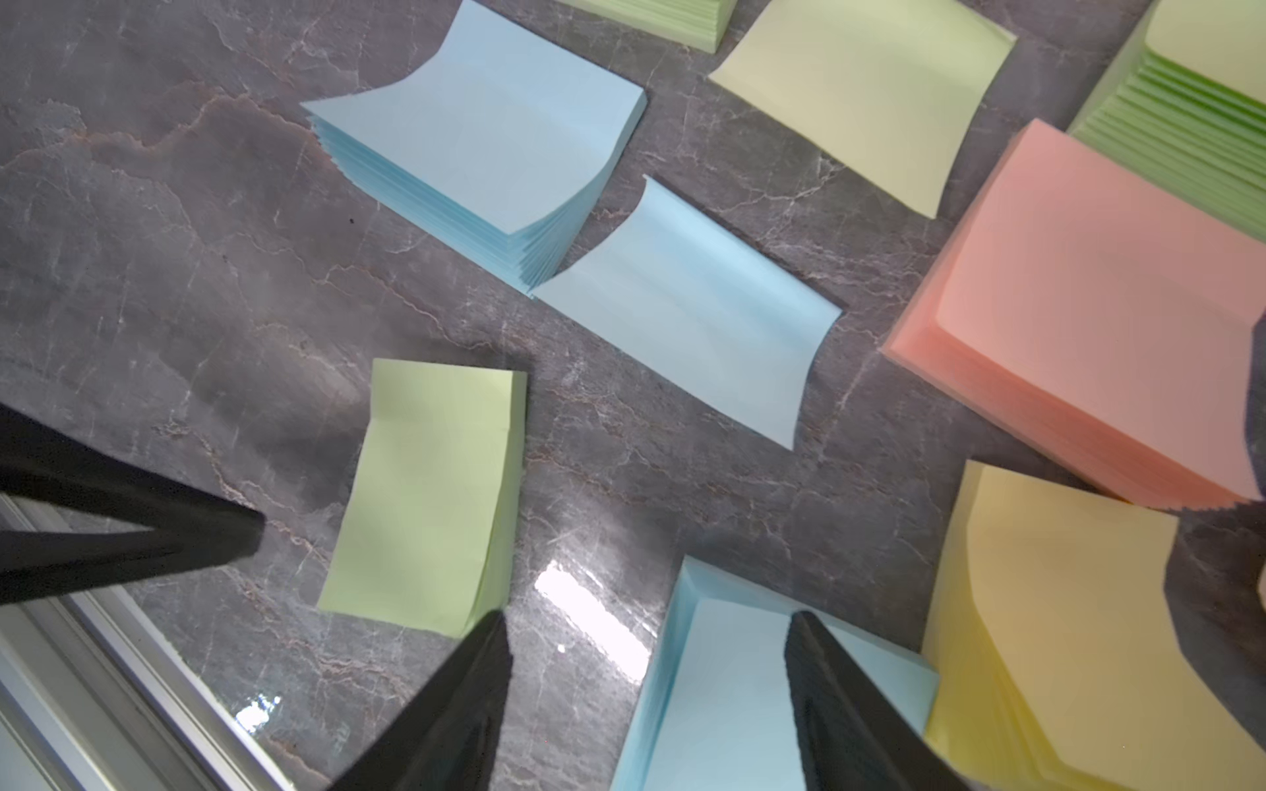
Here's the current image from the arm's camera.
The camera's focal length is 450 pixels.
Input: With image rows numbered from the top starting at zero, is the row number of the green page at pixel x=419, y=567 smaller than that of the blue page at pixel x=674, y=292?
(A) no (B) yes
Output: (A)
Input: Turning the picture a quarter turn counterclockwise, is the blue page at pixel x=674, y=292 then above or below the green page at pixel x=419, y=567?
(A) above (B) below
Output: (A)
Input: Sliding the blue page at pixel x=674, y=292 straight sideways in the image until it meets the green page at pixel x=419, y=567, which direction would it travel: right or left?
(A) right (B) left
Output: (B)
